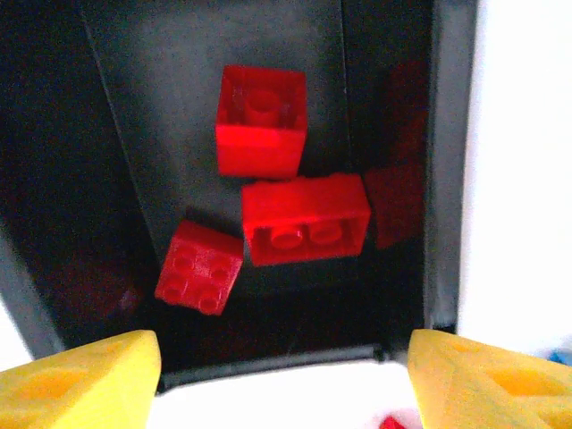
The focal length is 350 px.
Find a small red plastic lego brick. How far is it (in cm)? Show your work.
Pixel: (261, 115)
Edges: (256, 176), (267, 69)
Apparent size = √((267 - 256)² + (176 - 69)²) = 108 px
True size ≈ 4.1 cm
Depth = focal length × true size / apparent size = 350 × 4.1 / 108 = 13.3 cm
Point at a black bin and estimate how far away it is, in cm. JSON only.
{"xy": [110, 84], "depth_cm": 14.1}
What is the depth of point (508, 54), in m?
0.144
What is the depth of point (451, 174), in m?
0.083
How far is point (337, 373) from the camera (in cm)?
21.0
